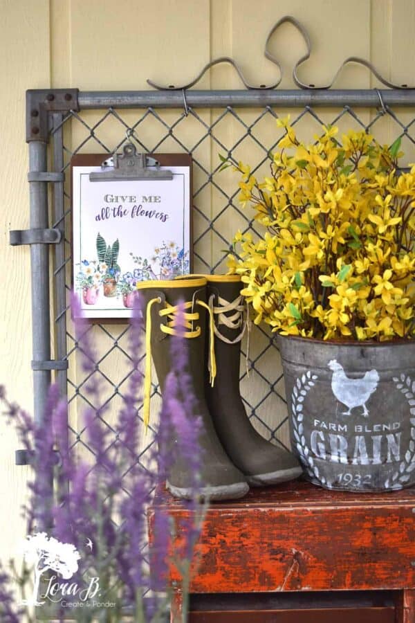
How long is the metal clipboard clip near (130, 167) from one end to the other? No need to be exact. Don't use digits. Answer: sixteen centimetres
What's the camera's distance to the rubber boot near (160, 348)? No need to be exact. Don't use digits. Answer: one hundred seventy-two centimetres
How long is the pair of rubber boots near (220, 397), as best you can tell? No need to be exact. Don't use digits. Answer: thirty-nine centimetres
Estimate the clipboard near (127, 226)'s real width, not how big it looks in the image. No need to be exact. Don't use digits. Answer: twenty-four centimetres
